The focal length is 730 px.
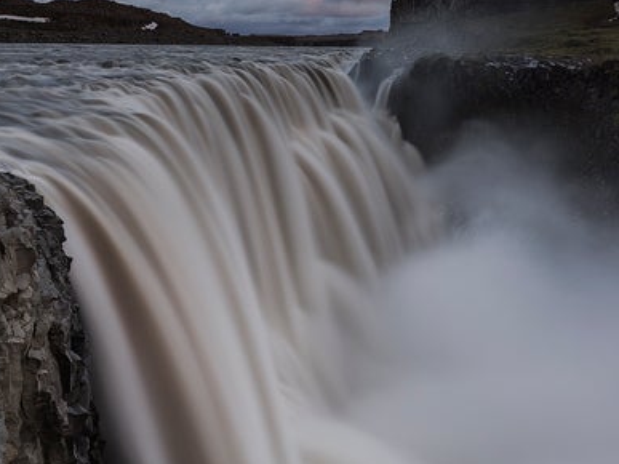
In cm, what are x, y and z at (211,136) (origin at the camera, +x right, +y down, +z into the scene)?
(-367, -364, 2939)

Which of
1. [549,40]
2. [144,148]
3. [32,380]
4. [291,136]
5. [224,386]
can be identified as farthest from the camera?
[549,40]

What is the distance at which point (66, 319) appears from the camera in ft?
49.2

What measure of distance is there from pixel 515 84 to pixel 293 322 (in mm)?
29193

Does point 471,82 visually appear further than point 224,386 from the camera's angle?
Yes

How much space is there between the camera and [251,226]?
27159 mm

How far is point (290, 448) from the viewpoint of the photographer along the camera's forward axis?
19144 mm

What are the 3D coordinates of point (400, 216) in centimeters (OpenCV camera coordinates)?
(516, -80, 4030)

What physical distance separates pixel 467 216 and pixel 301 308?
2061cm

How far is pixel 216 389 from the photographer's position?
17.4m

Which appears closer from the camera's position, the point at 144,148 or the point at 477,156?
the point at 144,148

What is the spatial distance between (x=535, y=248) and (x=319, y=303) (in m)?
21.4

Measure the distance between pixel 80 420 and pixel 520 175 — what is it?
38.6m

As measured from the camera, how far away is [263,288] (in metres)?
24.9

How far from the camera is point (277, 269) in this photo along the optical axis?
26.9 m

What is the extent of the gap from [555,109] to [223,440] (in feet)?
122

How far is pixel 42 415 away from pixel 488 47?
62319 millimetres

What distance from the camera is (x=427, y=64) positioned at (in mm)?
49712

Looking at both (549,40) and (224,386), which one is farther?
(549,40)

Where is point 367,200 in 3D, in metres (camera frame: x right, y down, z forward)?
(3.07, -1.56, 37.57)

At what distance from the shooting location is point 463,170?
4739cm

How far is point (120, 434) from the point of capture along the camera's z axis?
15.6 meters

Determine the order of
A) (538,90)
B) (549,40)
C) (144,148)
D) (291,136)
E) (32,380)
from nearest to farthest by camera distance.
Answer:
1. (32,380)
2. (144,148)
3. (291,136)
4. (538,90)
5. (549,40)
